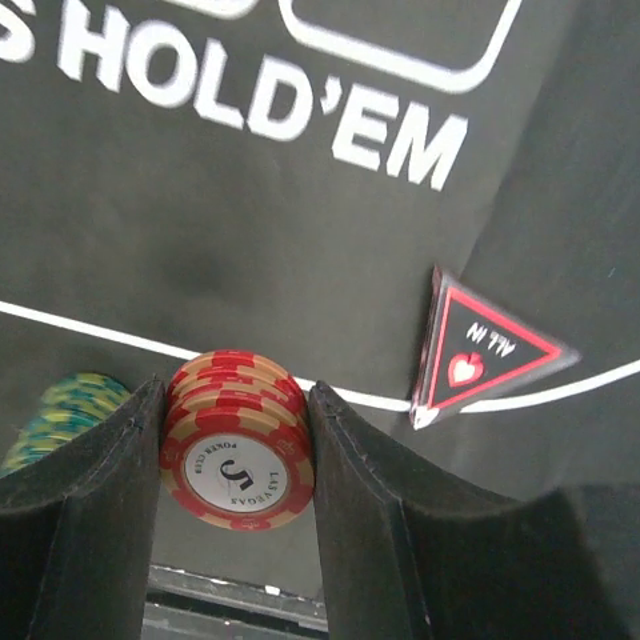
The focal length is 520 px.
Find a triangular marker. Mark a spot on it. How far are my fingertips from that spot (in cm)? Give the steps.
Where the fingertips would meet: pixel (238, 394), depth ≈ 14.9 cm
Triangular marker: pixel (479, 350), depth ≈ 20.9 cm
Forward = object depth - fingertip depth = 20.9 - 14.9 = 6.0 cm
Right of the fingertips ≈ 9.6 cm
Down from the fingertips ≈ -1.0 cm
Distance = sqrt(forward^2 + right^2 + down^2) = sqrt(6.0^2 + 9.6^2 + (-1.0)^2) = 11.4 cm
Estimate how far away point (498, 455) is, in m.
0.241
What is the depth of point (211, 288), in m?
0.208
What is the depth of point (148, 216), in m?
0.195
